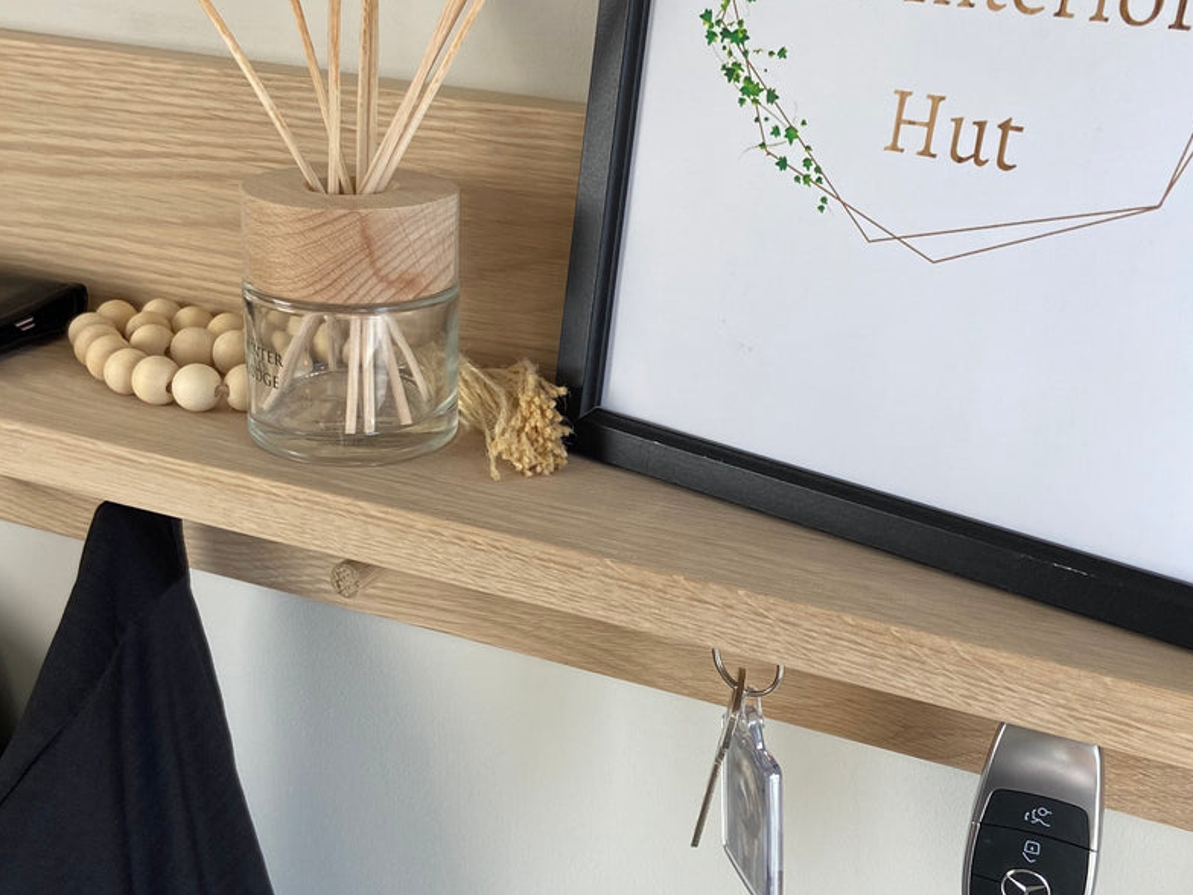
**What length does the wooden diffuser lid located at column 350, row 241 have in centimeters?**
About 6.4 centimeters

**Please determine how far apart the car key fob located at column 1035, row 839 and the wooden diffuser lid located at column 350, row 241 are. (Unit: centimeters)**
About 27.1 centimeters

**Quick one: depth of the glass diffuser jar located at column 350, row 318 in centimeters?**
About 57.3 centimeters

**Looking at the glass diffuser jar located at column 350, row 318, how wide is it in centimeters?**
About 6.6 centimeters

